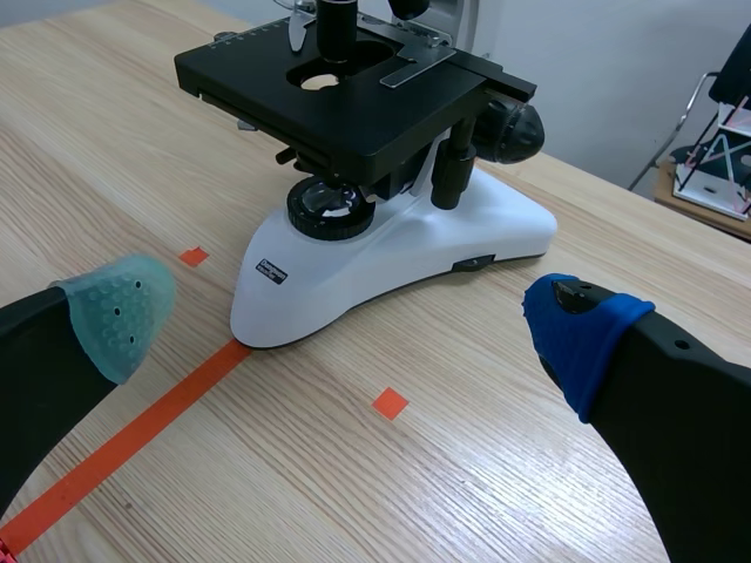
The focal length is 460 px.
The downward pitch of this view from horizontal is 49 deg.
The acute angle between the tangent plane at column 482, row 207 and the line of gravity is 74 deg.
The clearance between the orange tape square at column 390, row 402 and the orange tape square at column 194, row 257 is 20 cm.
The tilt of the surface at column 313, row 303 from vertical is 14 deg.
